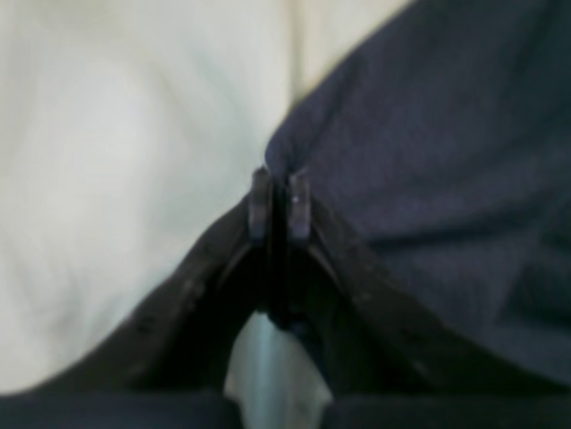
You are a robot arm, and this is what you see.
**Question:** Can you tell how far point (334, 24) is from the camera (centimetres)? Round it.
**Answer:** 15

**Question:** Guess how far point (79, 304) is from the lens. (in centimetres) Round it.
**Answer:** 16

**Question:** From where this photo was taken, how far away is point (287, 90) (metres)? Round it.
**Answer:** 0.15

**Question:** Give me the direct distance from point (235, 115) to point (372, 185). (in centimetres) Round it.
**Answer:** 7

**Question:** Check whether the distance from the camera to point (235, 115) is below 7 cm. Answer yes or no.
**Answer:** No.

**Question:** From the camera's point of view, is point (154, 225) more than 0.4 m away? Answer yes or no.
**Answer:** No.

